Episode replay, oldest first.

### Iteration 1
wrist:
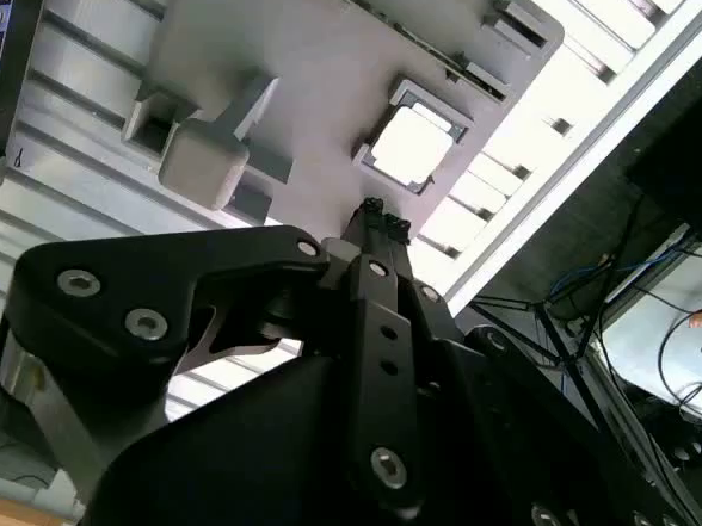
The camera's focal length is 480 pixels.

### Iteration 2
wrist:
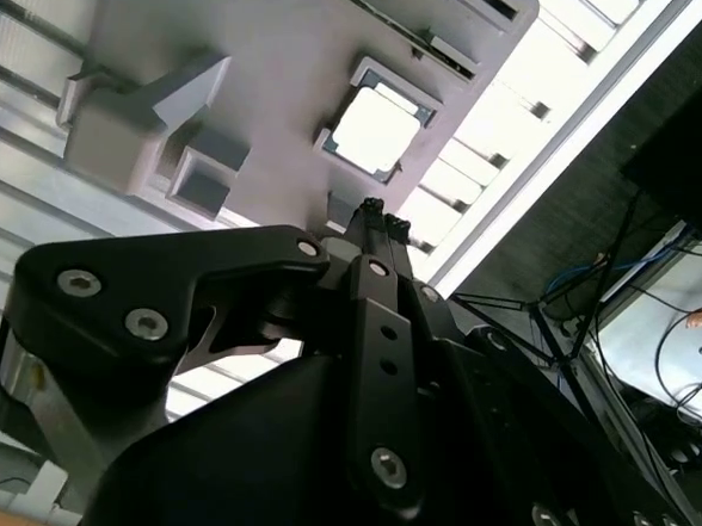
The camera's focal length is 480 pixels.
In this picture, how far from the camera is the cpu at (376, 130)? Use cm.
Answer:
28.8 cm
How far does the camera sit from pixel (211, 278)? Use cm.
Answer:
9.0 cm
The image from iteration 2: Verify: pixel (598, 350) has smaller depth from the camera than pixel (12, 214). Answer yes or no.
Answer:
No
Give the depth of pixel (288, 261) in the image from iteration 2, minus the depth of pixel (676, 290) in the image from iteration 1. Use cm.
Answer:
-114.8 cm
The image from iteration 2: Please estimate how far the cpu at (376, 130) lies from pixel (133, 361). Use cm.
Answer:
24.5 cm
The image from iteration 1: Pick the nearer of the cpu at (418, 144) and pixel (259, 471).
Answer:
Pixel (259, 471)
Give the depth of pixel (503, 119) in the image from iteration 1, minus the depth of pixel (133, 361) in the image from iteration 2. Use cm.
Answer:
25.2 cm
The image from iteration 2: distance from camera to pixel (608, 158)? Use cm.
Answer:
119.5 cm
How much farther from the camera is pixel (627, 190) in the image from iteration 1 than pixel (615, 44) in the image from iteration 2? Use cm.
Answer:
97.8 cm
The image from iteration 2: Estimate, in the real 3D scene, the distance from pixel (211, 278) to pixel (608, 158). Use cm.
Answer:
131.8 cm
